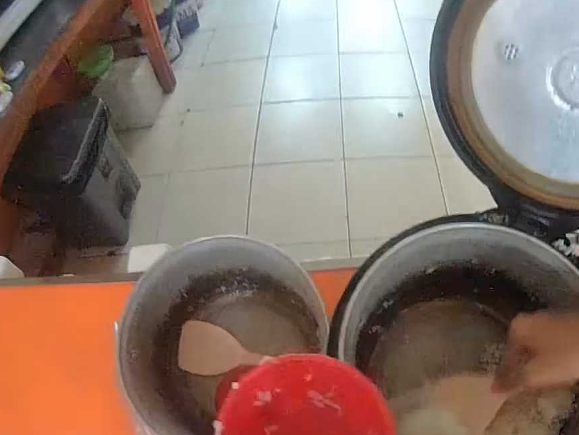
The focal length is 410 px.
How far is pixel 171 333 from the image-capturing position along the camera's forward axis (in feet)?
1.615

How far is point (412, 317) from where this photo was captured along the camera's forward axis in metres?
0.416

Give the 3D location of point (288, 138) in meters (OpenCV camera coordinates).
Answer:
(-0.013, -0.368, 1.902)

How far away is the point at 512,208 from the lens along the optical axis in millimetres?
336

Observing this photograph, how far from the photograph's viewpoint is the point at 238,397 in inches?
8.00

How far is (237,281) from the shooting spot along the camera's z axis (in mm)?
551

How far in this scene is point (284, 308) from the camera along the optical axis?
1.811 ft

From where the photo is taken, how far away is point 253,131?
194.7 centimetres

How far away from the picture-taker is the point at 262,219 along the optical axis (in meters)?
1.707

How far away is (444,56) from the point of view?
0.301 meters

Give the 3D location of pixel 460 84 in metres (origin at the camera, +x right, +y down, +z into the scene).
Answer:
(0.139, -0.114, 0.311)

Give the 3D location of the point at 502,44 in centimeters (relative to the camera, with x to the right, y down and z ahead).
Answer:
(16.6, -14.6, 28.2)
